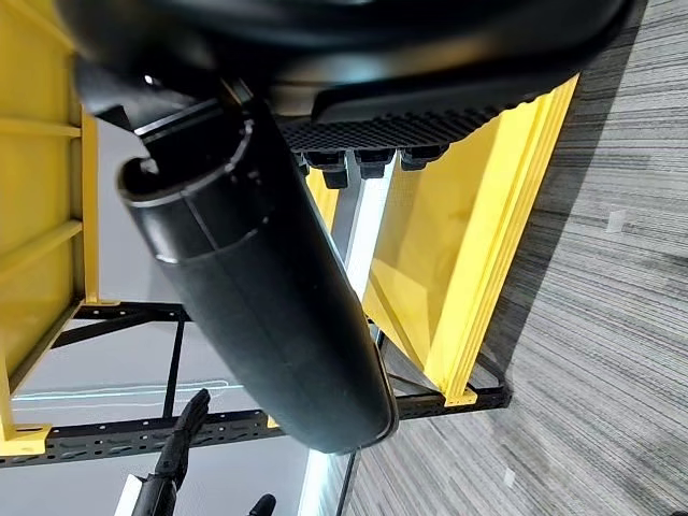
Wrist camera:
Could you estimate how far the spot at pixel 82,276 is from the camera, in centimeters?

Around 81.7 cm

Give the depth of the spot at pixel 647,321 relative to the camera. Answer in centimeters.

Around 56.3 cm

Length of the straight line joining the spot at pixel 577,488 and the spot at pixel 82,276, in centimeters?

Around 120.6 cm

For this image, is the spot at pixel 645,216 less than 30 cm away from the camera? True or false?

False

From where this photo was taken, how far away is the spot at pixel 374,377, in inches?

Around 3.5 in

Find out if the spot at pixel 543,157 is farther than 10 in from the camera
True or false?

True

